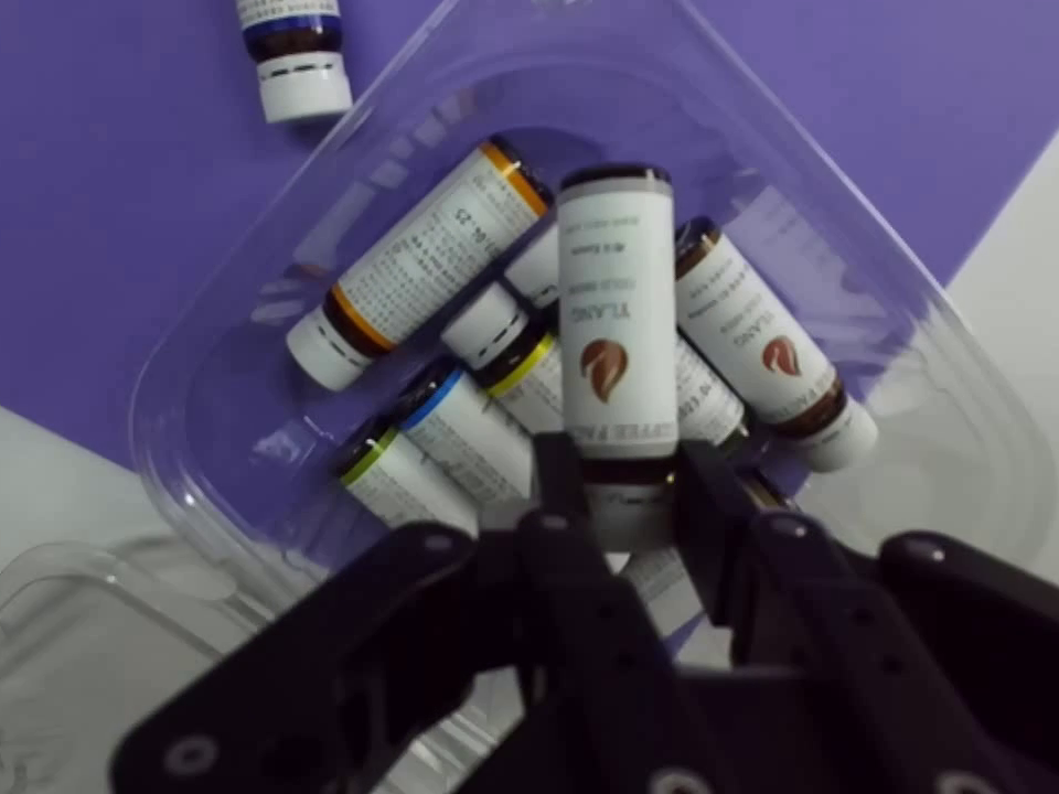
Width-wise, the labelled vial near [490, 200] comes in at 23 millimetres.
